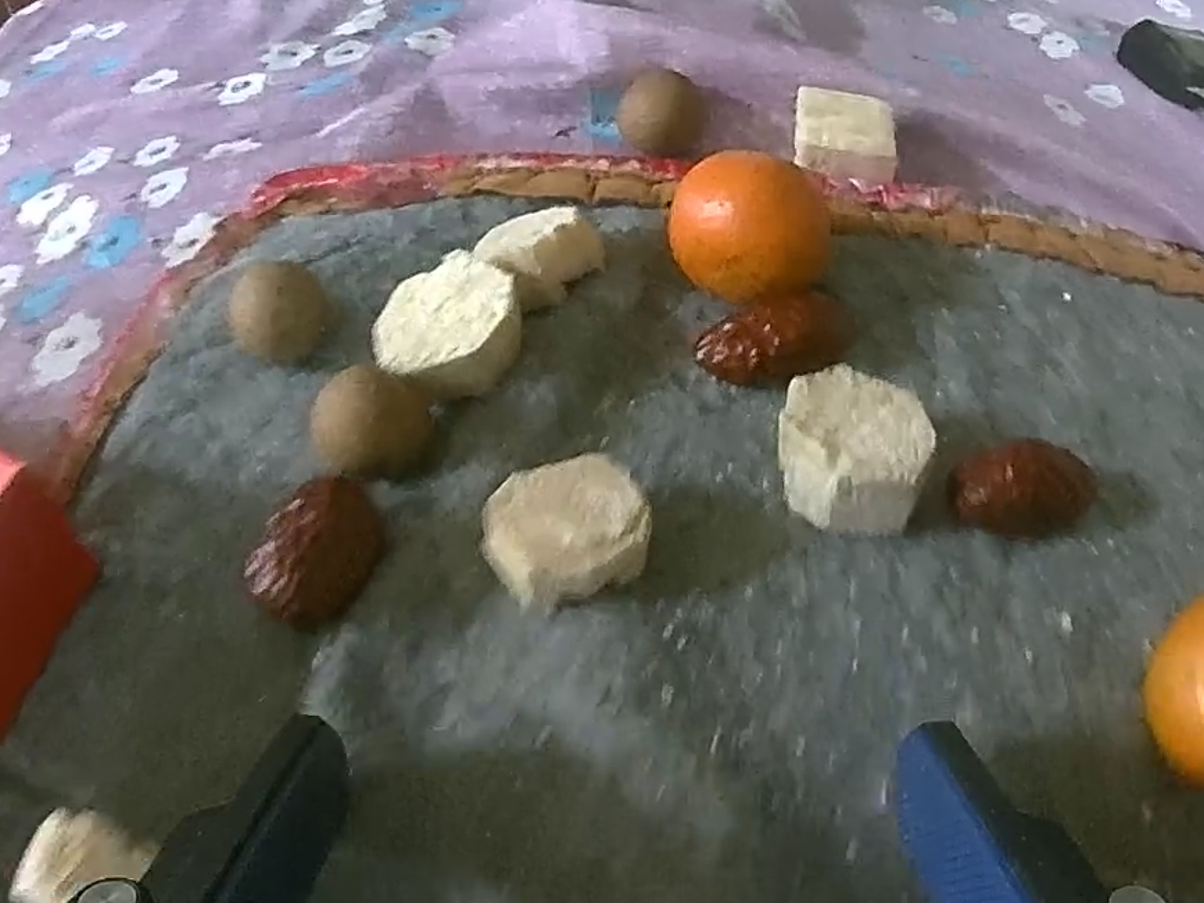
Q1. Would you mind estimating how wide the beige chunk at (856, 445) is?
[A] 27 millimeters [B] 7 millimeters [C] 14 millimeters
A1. [A] 27 millimeters

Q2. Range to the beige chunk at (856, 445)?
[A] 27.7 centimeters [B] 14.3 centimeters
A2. [B] 14.3 centimeters

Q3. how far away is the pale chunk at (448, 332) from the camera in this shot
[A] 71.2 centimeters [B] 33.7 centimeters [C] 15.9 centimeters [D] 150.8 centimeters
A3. [C] 15.9 centimeters

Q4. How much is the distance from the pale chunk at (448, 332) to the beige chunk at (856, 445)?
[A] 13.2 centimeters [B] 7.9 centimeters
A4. [B] 7.9 centimeters

